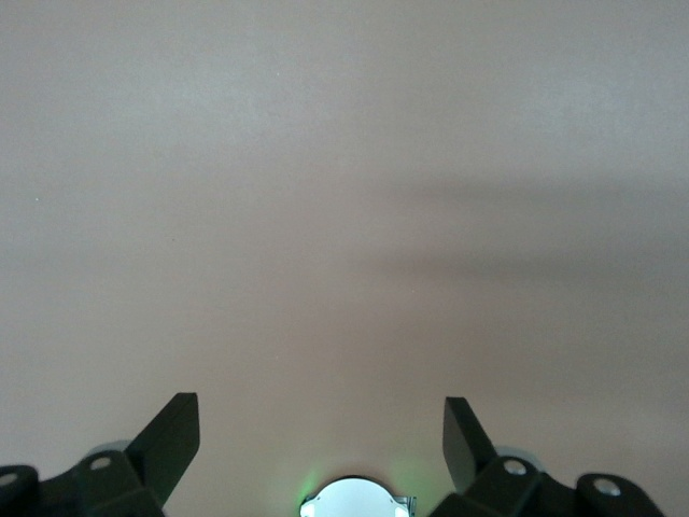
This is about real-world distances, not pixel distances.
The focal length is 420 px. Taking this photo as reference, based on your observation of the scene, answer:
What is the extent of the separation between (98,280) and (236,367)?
24.3 cm

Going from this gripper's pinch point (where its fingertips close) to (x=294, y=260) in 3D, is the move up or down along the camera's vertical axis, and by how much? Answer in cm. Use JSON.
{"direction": "up", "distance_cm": 6.7}

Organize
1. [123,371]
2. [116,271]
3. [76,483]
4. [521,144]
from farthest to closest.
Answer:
[123,371] → [116,271] → [521,144] → [76,483]

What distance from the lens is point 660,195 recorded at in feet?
1.849

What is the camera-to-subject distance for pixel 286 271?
0.607 metres

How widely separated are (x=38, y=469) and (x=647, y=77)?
110.7cm

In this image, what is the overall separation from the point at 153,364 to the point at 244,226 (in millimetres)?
274

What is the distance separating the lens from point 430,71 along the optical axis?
1.735ft

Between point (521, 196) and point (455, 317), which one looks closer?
point (521, 196)

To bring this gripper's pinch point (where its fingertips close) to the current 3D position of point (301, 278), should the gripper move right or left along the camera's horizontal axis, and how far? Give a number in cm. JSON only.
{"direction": "left", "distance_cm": 5.6}

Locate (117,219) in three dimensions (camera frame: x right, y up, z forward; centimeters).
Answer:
(-32.8, 6.3, 59.1)

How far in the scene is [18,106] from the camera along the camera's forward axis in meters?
0.551

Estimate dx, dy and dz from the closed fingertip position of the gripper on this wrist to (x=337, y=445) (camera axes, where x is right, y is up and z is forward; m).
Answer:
(-0.007, -0.240, 0.525)

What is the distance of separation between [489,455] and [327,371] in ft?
1.813

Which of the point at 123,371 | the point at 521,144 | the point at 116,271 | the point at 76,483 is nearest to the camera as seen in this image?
the point at 76,483

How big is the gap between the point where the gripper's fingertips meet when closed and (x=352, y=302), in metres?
0.453

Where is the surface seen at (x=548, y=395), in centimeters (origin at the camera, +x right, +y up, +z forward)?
(31.6, -20.9, 65.3)

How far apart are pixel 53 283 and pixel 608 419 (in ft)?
2.916

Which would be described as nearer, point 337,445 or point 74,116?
point 74,116

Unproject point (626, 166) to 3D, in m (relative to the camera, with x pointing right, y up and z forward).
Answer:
(0.373, 0.130, 0.554)

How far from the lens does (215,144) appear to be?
56.0 cm

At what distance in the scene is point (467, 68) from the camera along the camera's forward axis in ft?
1.728

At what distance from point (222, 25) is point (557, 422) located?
758 millimetres

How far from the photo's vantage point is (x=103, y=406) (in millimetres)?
677

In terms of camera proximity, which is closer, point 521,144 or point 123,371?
point 521,144

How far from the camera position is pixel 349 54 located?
52.5 centimetres

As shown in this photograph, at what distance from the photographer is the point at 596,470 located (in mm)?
690
